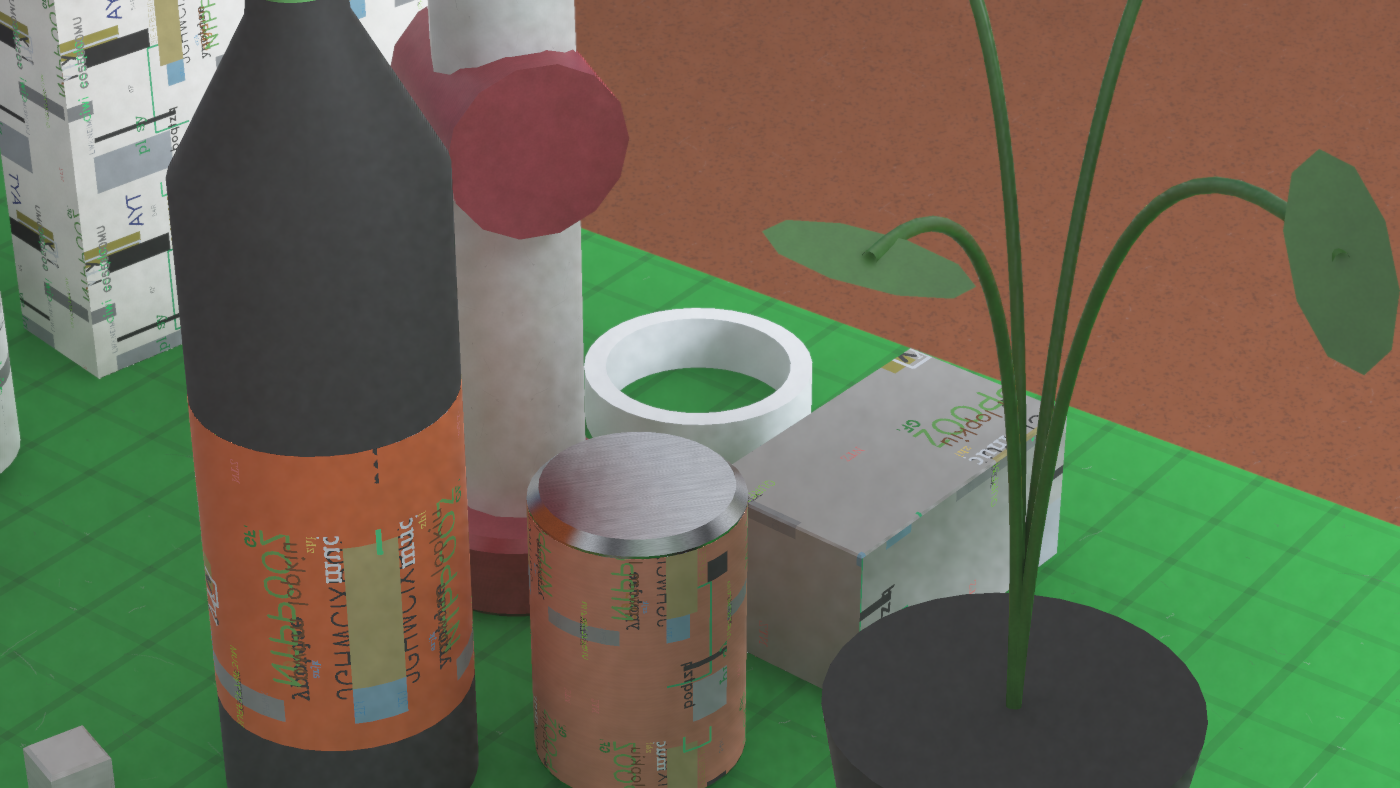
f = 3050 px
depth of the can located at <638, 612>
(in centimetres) 99.8 cm
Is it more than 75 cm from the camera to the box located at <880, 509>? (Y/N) Y
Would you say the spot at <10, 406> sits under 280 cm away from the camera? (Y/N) Y
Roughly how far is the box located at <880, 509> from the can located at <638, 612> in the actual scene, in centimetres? 12.4 cm
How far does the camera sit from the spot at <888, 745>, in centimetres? 90.4 cm
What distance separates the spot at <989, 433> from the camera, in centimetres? 112.8 cm
